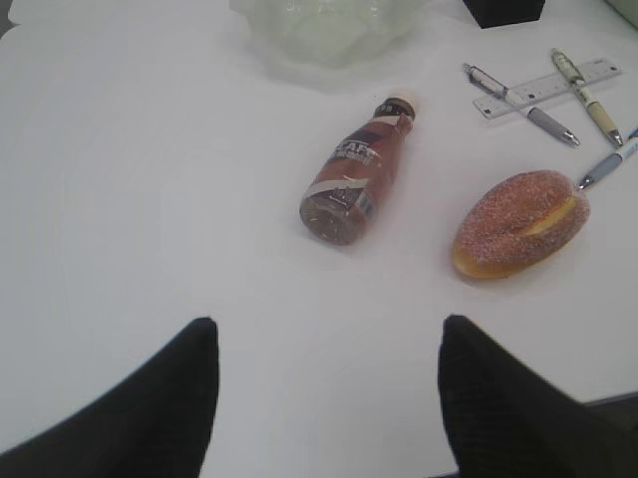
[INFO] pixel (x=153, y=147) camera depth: 0.489 m
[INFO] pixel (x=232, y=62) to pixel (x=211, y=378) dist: 0.507 m
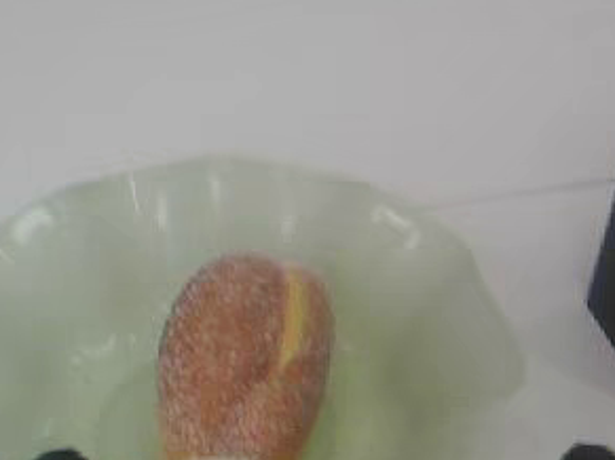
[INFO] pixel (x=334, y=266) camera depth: 0.435 m
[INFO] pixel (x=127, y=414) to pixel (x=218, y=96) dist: 0.239 m
